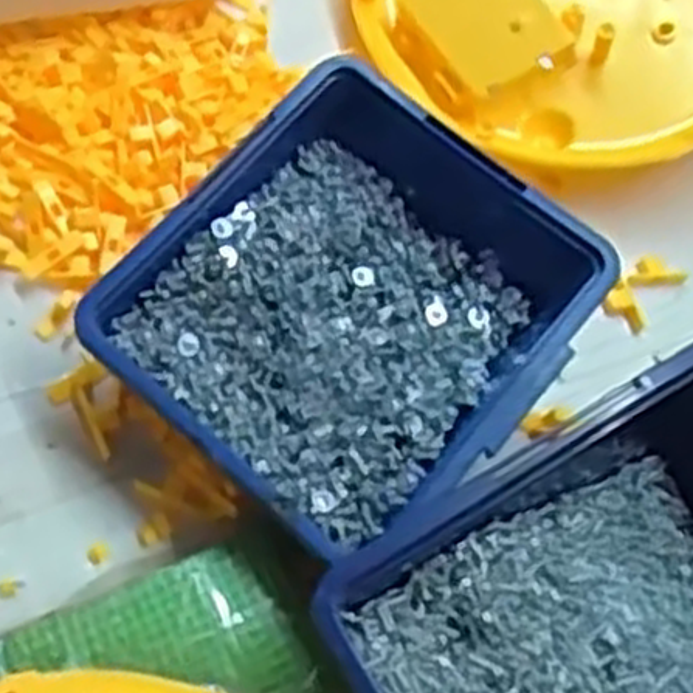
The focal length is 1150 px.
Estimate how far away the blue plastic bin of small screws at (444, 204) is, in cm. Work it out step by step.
Endpoints: (485, 156), (210, 462)
Real span ≈ 13.6 cm
Span in the image = √((485 − 210)² + (462 − 156)²) = 411 px
Distance from the camera = focal length × real span / span in the image = 1150 × 13.6 / 411 = 38.1 cm
